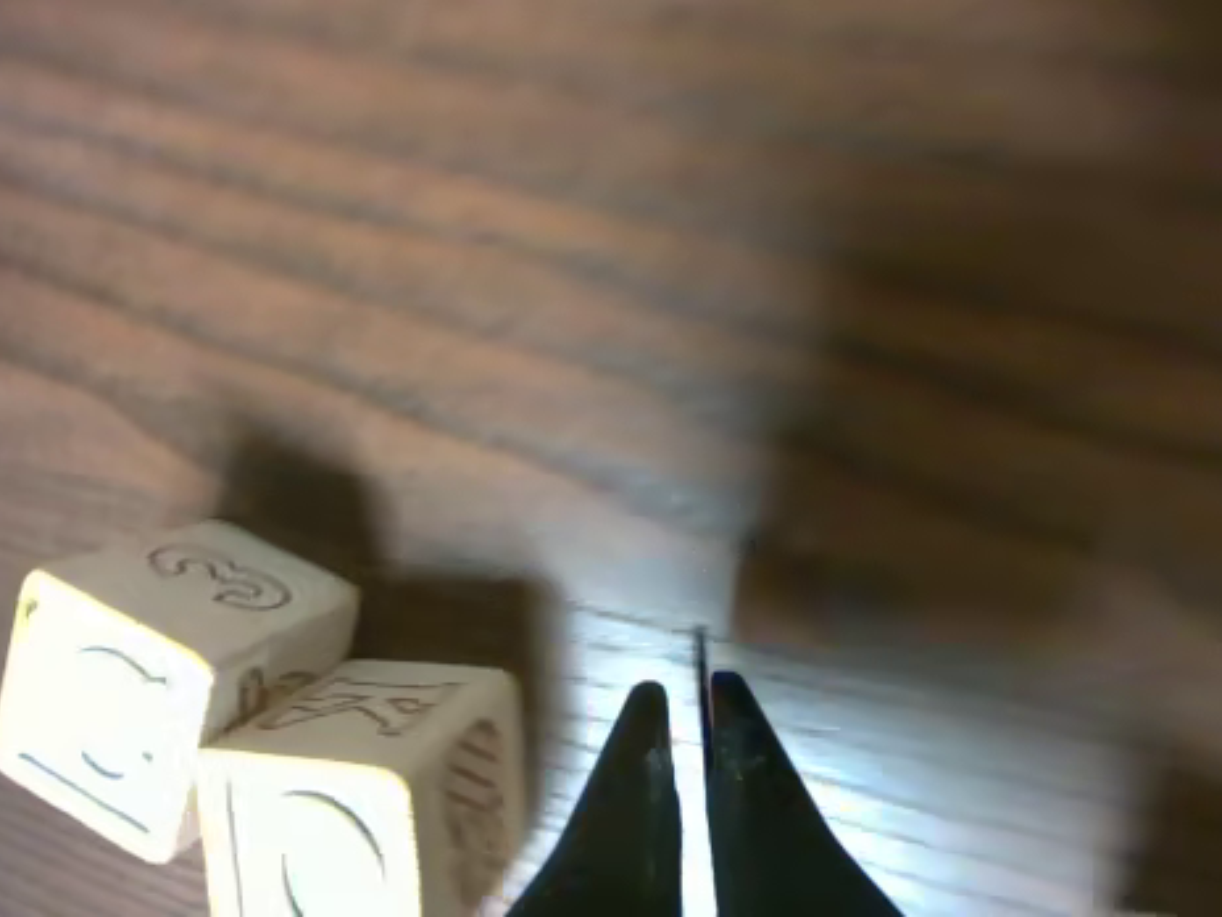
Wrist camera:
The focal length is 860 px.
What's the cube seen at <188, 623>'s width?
3.3 cm or so.
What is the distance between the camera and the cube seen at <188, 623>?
Looks like 10.7 cm.
